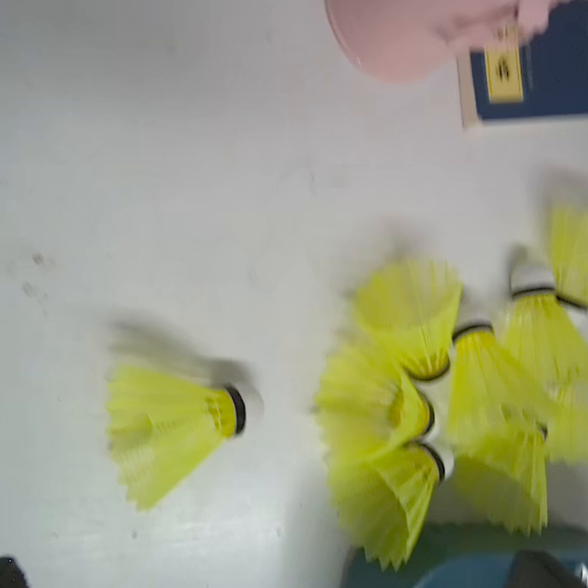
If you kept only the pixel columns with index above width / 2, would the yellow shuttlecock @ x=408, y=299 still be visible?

Yes.

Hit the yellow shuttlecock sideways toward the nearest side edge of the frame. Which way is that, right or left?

Right.

